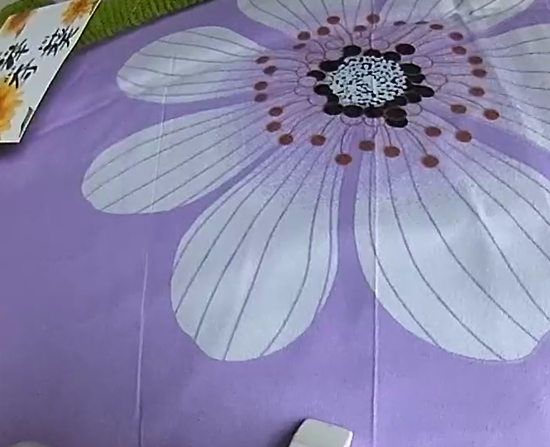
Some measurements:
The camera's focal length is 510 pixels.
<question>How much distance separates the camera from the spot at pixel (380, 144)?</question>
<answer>19.2 cm.</answer>
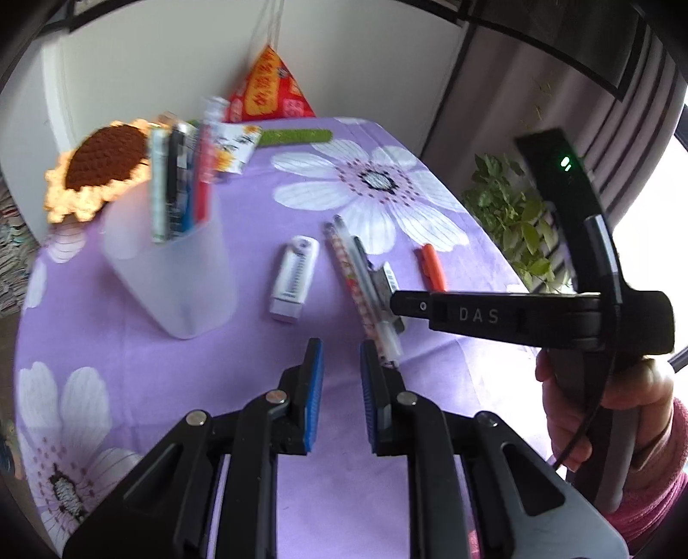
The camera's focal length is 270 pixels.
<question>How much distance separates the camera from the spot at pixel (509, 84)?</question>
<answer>48.2 cm.</answer>
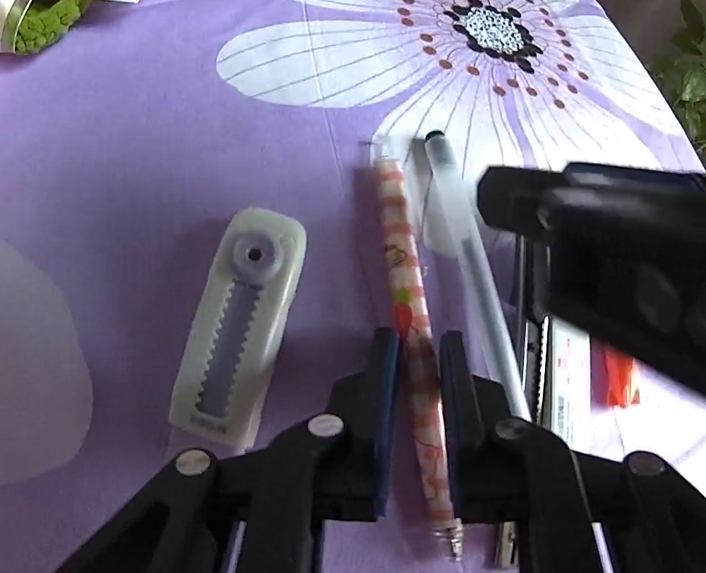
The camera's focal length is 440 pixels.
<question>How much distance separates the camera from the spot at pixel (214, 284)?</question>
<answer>11.5 cm.</answer>
